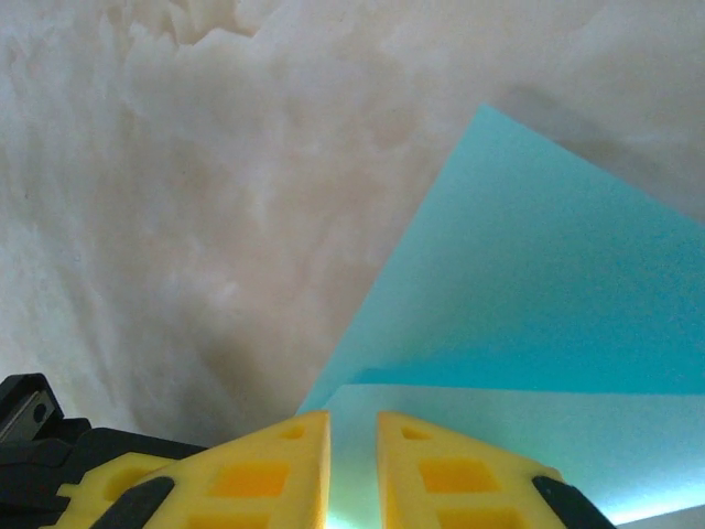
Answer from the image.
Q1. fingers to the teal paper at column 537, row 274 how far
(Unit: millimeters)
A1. 50 millimeters

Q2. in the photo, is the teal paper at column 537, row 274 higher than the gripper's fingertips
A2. yes

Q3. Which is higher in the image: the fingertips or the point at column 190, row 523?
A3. the fingertips

